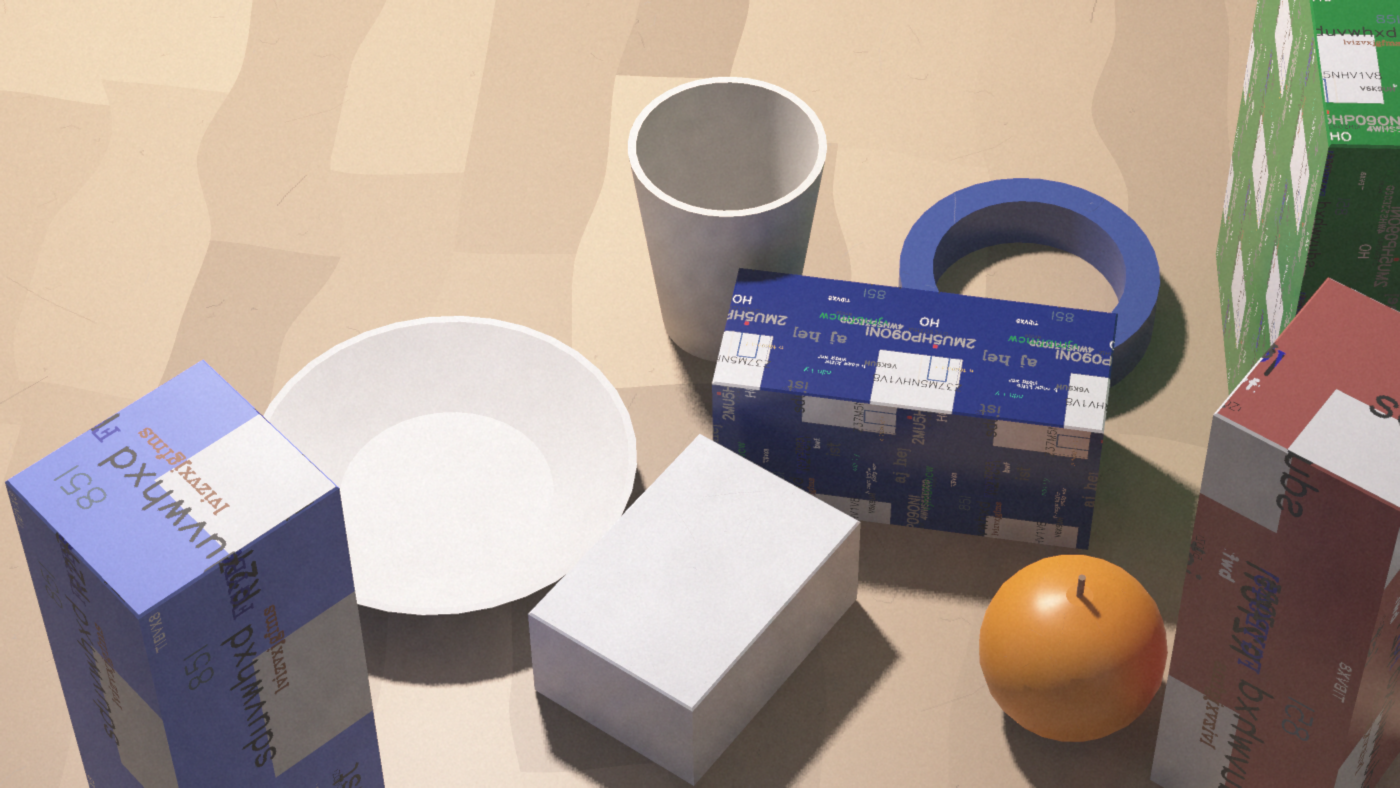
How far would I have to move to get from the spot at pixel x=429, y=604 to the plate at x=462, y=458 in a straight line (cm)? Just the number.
8
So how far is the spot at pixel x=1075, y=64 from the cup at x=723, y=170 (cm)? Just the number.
20
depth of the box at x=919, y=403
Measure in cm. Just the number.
113
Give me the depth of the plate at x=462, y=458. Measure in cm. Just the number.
120
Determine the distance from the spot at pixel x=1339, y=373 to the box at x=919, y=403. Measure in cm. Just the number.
20
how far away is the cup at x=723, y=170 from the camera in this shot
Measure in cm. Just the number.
124
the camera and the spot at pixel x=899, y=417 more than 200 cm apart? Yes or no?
No
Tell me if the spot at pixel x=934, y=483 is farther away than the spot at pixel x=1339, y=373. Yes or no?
Yes
